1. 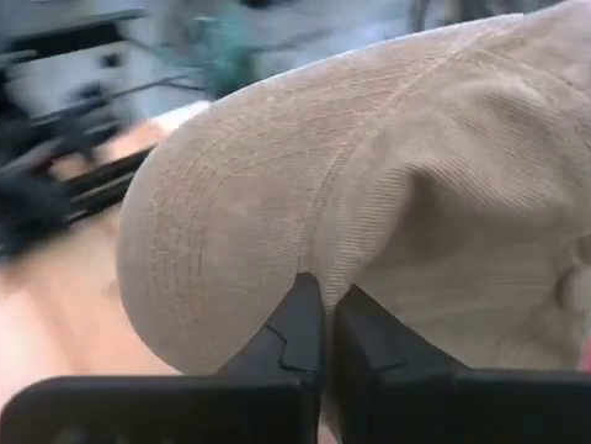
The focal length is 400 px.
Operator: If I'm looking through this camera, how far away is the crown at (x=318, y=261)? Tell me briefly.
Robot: Roughly 100 mm from the viewpoint.
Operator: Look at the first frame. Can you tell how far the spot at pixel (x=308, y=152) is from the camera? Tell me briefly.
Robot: The depth is 115 mm.
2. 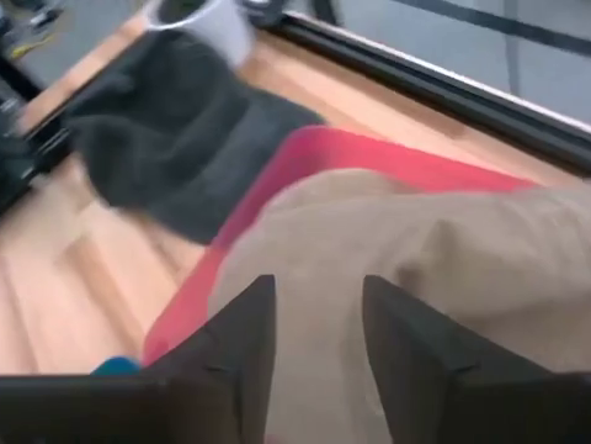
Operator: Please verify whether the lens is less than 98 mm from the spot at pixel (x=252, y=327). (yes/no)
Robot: Yes.
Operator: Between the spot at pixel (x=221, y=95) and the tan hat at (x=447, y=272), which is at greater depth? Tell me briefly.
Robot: Farther: the spot at pixel (x=221, y=95)
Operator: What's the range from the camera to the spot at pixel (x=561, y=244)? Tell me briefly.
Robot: Estimated at 167 mm.
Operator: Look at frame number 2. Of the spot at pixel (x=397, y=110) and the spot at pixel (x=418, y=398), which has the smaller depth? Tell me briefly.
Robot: The spot at pixel (x=418, y=398) sits closer.
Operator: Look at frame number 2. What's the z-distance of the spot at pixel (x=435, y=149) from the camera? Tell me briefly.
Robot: I'd say 308 mm.
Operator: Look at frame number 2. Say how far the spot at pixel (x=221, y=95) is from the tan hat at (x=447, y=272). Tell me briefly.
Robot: About 253 mm apart.
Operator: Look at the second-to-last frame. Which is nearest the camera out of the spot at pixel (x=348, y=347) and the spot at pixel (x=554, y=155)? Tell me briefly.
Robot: Going with the spot at pixel (x=348, y=347).
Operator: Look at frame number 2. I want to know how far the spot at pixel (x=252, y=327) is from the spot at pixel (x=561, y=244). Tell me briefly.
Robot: 151 mm
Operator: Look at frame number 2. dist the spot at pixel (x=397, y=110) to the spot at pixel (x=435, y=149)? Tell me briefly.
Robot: Best guess: 53 mm.
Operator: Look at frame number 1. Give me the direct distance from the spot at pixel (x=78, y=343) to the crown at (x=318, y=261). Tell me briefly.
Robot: About 420 mm.
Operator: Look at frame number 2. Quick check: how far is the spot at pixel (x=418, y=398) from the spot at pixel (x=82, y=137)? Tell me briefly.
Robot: Best guess: 358 mm.
